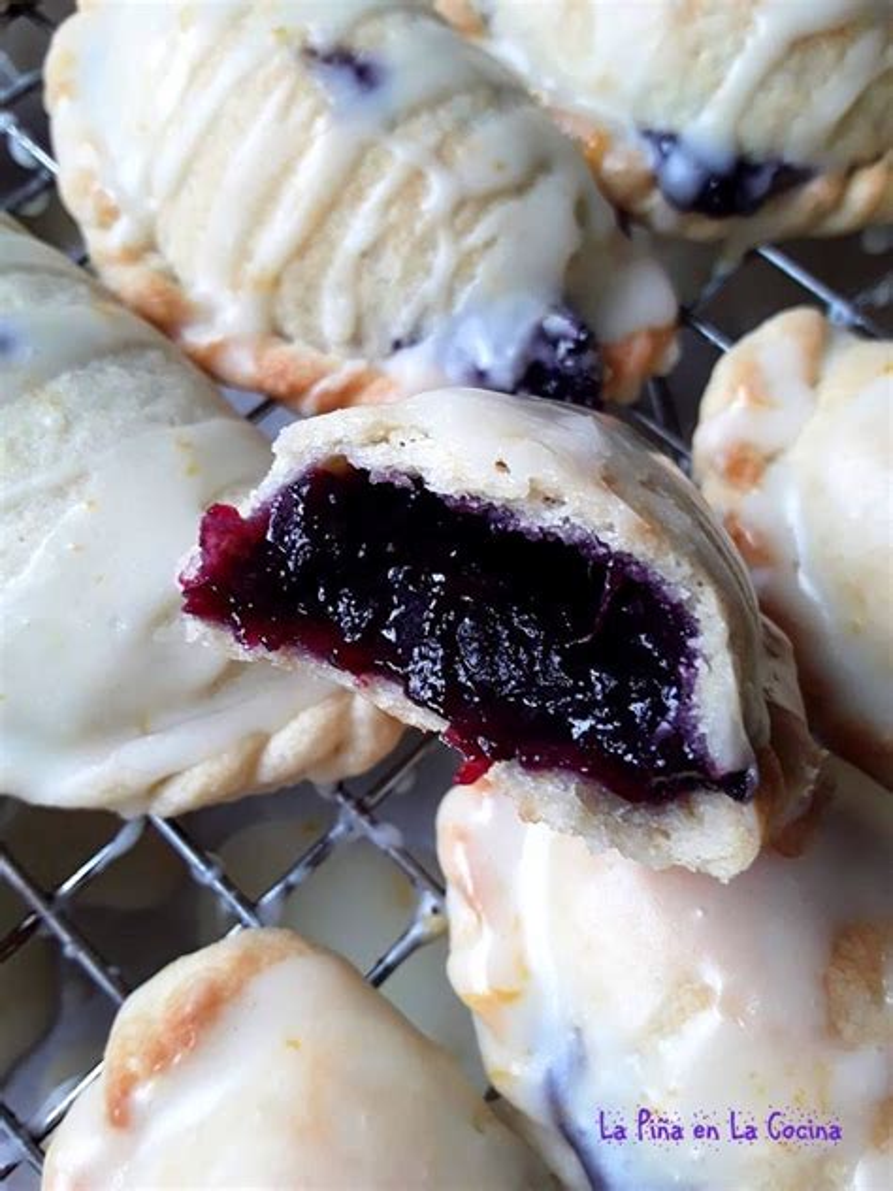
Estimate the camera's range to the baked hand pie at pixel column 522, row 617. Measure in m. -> Approximately 0.241 metres.
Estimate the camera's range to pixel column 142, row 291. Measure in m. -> Approximately 0.328 metres.
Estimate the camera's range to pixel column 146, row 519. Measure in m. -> Approximately 0.285 metres.
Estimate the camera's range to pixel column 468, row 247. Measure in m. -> Approximately 0.312 metres.
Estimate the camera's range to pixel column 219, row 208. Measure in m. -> Approximately 0.314 metres.
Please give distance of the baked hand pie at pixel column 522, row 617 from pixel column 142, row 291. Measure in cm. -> About 11.1 centimetres, straight-line.
